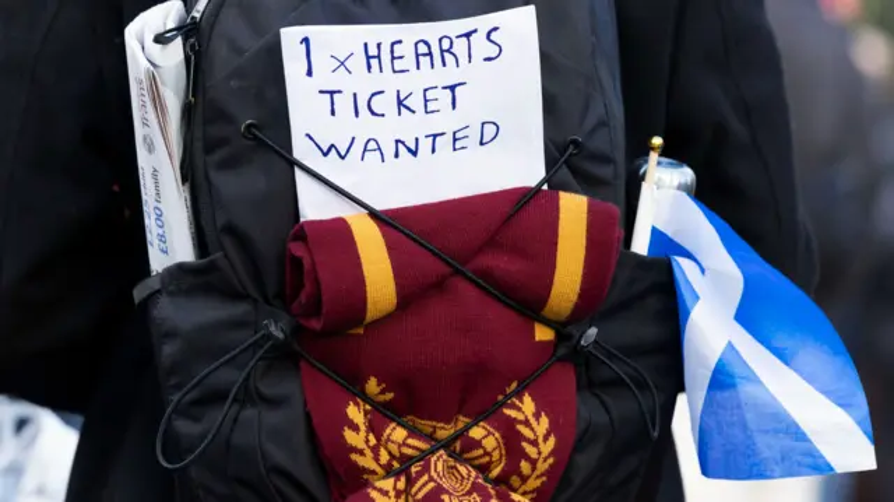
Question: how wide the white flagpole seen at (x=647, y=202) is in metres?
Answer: 0.01

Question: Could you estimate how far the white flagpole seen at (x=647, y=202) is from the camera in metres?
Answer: 1.33

